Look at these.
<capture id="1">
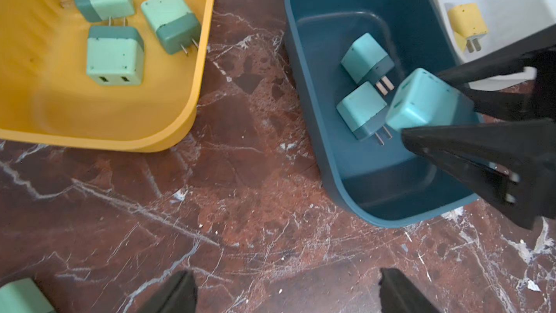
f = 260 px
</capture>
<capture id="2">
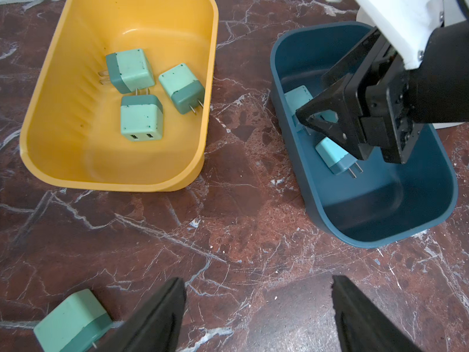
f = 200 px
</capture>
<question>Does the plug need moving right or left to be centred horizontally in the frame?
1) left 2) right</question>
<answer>2</answer>
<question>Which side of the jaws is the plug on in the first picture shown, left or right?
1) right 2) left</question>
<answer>1</answer>
